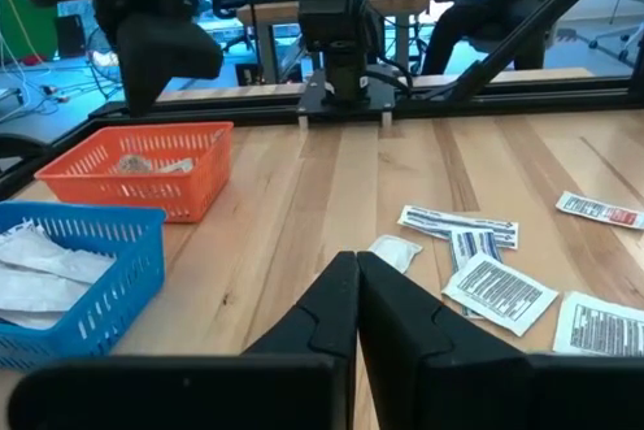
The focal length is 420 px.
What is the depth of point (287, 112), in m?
0.578
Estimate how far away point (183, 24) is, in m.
0.291
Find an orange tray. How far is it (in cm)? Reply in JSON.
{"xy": [85, 178], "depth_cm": 36.1}
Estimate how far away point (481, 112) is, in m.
0.538
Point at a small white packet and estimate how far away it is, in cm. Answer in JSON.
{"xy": [396, 250], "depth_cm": 32.4}
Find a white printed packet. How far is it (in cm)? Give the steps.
Position in the image: (488, 286)
Endpoints: (459, 270), (539, 315)
Size in the image = sqrt((539 - 459)**2 + (315 - 270)**2) = 92 px
Real size ~ 5.7 cm
Distance = focal length * real size / size in the image = 420 * 5.7 / 92 = 26.0 cm
